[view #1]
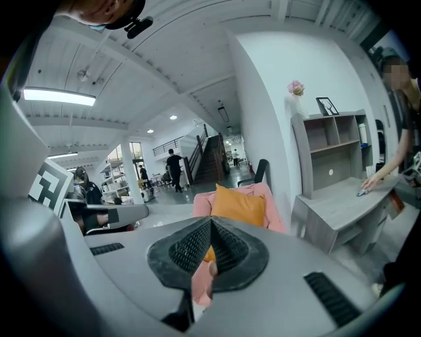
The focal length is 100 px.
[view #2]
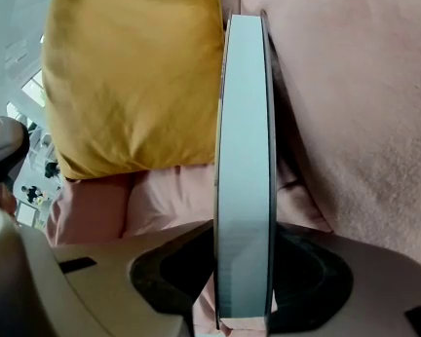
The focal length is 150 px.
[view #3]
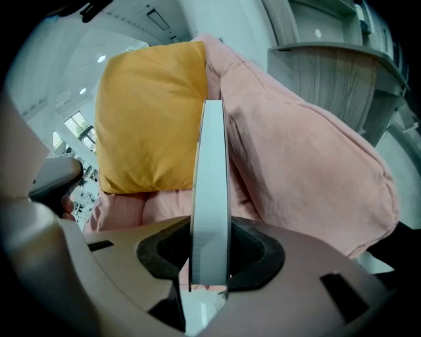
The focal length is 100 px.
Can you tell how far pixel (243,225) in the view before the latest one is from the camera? about 0.08 m
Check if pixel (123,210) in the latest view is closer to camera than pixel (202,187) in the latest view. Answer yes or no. no
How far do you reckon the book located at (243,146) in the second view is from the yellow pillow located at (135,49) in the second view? about 0.20 m
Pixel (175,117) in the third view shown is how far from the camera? about 0.21 m
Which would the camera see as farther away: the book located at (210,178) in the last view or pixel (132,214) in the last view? pixel (132,214) in the last view
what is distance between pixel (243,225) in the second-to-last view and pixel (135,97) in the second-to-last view about 0.20 m
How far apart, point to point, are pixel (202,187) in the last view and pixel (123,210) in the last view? about 0.32 m
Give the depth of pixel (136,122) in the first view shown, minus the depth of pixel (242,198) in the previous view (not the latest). 2.15 m
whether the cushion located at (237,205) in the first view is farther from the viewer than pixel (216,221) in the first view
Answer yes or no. yes
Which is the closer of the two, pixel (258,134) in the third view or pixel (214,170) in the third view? pixel (214,170) in the third view
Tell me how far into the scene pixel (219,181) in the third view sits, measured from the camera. about 0.09 m
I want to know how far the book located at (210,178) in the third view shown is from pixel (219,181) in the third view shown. about 0.01 m
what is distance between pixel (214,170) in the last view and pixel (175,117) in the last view about 0.19 m
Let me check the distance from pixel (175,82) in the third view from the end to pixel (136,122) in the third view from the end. about 1.58 m
